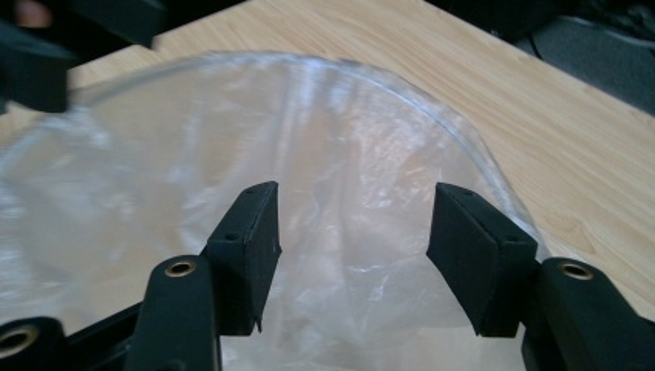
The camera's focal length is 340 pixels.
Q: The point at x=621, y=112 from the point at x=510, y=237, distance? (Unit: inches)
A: About 14.5 inches
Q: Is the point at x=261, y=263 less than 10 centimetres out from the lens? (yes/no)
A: Yes
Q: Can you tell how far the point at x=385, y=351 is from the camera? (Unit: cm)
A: About 21.9 centimetres
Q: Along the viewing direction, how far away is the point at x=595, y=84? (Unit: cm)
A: About 130.6 centimetres
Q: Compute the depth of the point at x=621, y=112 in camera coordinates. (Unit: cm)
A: About 32.6 centimetres
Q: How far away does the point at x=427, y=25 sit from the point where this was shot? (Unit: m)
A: About 0.429 metres
